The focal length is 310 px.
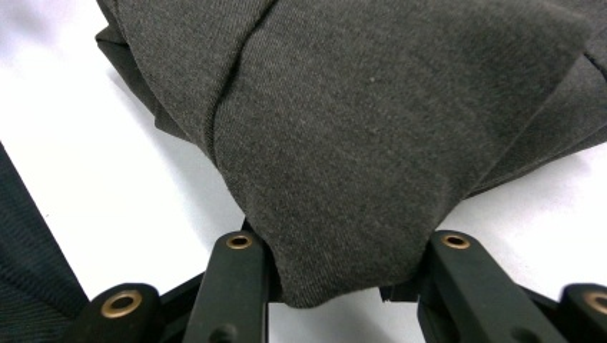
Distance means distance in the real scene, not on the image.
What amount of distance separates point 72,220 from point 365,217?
13.8 centimetres

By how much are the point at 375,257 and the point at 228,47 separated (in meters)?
0.055

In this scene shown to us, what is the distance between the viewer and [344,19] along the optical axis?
0.205 ft

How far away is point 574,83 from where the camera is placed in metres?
0.096

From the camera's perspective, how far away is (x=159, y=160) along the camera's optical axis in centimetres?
15.5

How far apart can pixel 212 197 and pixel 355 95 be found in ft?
0.333

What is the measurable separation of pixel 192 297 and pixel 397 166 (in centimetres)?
5.2

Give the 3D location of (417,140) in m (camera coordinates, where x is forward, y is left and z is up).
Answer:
(0.064, -0.023, 0.006)

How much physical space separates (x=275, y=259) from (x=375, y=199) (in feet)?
0.088

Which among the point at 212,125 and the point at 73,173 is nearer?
the point at 212,125

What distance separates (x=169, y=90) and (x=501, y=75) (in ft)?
0.243

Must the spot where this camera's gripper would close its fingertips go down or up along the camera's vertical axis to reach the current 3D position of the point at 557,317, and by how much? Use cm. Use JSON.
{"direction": "down", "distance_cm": 2.2}

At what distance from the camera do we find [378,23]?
6.1 cm

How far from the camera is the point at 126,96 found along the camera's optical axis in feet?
0.576

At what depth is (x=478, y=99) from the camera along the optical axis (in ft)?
0.203

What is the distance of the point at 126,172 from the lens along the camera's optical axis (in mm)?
151

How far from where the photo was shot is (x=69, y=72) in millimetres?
184

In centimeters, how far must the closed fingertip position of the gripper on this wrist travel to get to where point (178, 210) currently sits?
7.3

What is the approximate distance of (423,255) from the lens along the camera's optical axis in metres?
0.076

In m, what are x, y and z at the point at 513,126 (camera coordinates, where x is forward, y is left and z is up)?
(0.063, -0.043, 0.009)

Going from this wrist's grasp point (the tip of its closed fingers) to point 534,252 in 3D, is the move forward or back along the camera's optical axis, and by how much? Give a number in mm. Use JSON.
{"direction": "forward", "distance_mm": 32}

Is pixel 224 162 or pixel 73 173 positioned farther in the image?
pixel 73 173

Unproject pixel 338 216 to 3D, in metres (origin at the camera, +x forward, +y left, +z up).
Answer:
(0.066, -0.008, -0.010)

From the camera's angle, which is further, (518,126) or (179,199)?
(179,199)

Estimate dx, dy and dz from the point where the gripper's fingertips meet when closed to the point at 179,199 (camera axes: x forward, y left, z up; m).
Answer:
(0.032, 0.066, -0.007)
